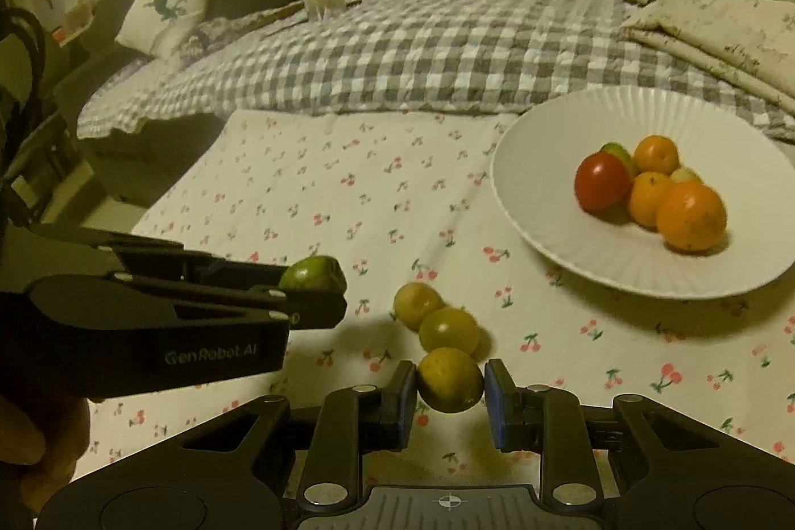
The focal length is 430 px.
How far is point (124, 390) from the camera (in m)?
0.08
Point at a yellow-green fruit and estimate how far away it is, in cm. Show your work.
Pixel: (448, 376)
Edge pixels: (434, 350), (463, 410)
Size in the image = √((463 - 434)² + (410 - 350)²) = 67 px
True size ≈ 2.2 cm
Distance = focal length · true size / size in the image = 430 · 2.2 / 67 = 14.1 cm
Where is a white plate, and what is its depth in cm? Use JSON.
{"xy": [537, 158], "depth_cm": 28.3}
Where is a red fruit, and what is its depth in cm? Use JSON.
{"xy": [603, 178], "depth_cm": 24.3}
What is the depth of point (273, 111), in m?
0.49
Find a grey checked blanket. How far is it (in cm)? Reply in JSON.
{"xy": [480, 40], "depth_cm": 38.0}
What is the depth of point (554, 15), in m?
0.40
